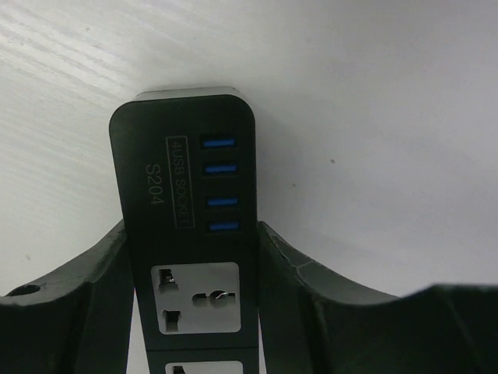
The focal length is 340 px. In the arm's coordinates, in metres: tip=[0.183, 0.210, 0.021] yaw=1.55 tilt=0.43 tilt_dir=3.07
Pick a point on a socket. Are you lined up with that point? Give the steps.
Socket: at (191, 195)
Where the gripper would land: (196, 226)
Error right in the picture ≈ -0.003 m
Error up in the picture ≈ 0.027 m
Picture right, in the arm's axes = (cos(yaw), sin(yaw)) = (cos(1.55), sin(1.55)) = (0.021, 1.000)
Picture up, in the arm's axes = (-sin(yaw), cos(yaw)) = (-1.000, 0.021)
Move = error right * picture right + error up * picture up = -0.003 * (0.021, 1.000) + 0.027 * (-1.000, 0.021) = (-0.027, -0.002) m
Target = tip + move = (0.183, 0.210) + (-0.027, -0.002) = (0.156, 0.208) m
Distance to move = sqrt((-0.027)^2 + (-0.002)^2) = 0.027 m
Lined up (within 0.02 m)? 0.027 >= 0.02, so no
